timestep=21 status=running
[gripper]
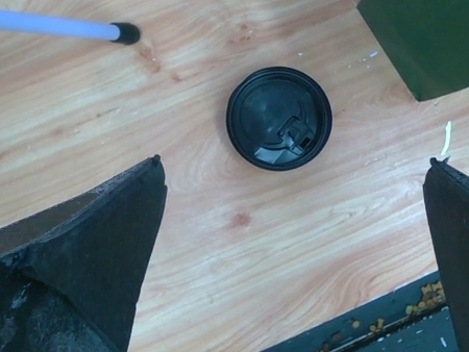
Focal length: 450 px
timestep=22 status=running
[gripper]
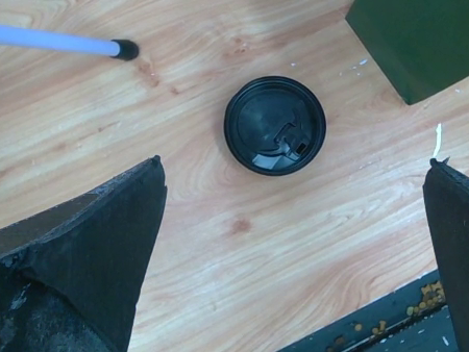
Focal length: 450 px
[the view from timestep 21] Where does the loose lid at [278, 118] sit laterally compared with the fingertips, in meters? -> left: 0.017
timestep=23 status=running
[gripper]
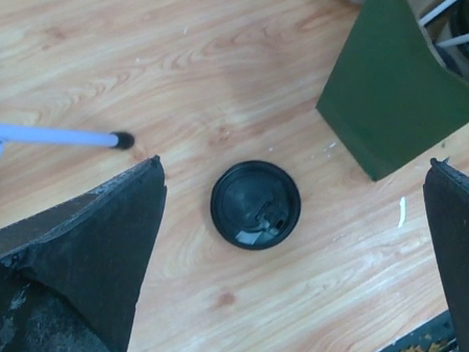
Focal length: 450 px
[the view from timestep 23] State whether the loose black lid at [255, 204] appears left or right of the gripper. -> left
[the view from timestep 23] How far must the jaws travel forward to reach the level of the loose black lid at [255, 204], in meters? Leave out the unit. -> 0.142
